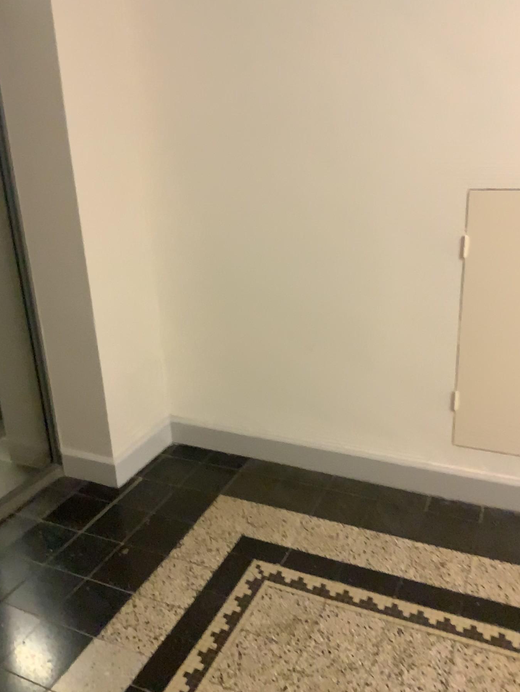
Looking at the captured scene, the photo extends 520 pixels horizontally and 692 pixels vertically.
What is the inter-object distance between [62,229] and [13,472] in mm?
1233

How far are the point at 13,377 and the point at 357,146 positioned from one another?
1.83 meters

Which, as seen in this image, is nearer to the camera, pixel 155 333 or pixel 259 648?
pixel 259 648

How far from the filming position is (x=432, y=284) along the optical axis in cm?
229

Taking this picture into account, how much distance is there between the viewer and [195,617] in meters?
1.99

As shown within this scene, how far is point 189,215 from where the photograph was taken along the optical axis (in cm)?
266

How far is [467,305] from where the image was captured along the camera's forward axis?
226 cm

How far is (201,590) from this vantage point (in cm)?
211

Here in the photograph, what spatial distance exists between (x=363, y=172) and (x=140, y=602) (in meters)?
1.70

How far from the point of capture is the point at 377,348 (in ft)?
8.10

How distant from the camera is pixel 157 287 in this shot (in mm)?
2789

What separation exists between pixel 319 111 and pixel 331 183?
10.5 inches

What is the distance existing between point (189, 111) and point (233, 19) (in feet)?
1.28

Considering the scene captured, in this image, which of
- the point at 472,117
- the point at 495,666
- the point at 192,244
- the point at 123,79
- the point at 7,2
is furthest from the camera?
the point at 192,244

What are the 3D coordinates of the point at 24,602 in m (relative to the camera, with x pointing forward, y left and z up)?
(2.09, 0.79, -0.86)

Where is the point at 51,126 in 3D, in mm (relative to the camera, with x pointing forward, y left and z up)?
(2279, 780, 822)

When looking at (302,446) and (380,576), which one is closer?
(380,576)

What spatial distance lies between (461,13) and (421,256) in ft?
2.64

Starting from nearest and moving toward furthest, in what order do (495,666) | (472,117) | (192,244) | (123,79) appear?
(495,666) < (472,117) < (123,79) < (192,244)

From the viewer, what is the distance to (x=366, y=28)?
6.90 feet

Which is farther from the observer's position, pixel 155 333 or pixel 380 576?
pixel 155 333

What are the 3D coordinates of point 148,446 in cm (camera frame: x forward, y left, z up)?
(287, 51, -46)

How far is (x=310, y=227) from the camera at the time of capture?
2.43m
